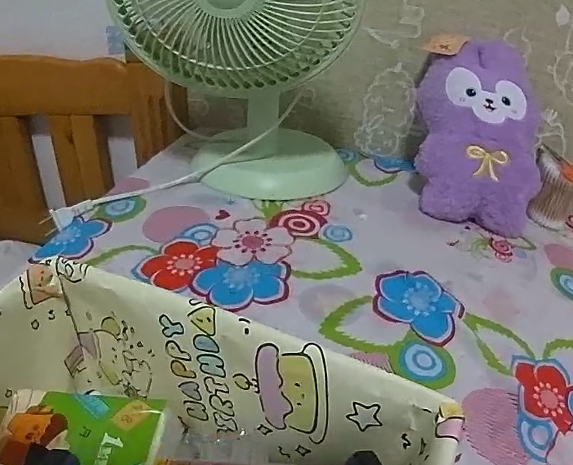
Q1. How much further away from here is pixel column 401, row 142 than pixel column 378, row 373 (inches)? Roughly is fine.
A1. 17 inches

Q2. Pixel column 67, row 366 from pixel column 378, row 373, distance (inches)? Roughly is fine.
A2. 6 inches

Q3. Estimate the distance that separates pixel column 401, row 142 and pixel column 486, row 212. (in inches) Roughly is fine.
A3. 7 inches

Q4. How far away does pixel column 463, row 336 sit from the point where this was shot (inches)? Roughly is fine.
A4. 13 inches

Q5. Estimate how far from the lens pixel column 543, row 7 is. (in inches) Roughly is fine.
A5. 18 inches

Q6. From this vantage point, how far off is pixel column 486, row 212 (inches)? Roughly is fine.
A6. 18 inches

Q7. Is pixel column 67, row 366 nearer the camera than pixel column 476, row 51, or is it the reverse?
A7. Pixel column 67, row 366

Q8. What is the direct line distance between pixel column 543, row 7 and pixel column 476, row 51 (inches)? Roughly is fine.
A8. 5 inches

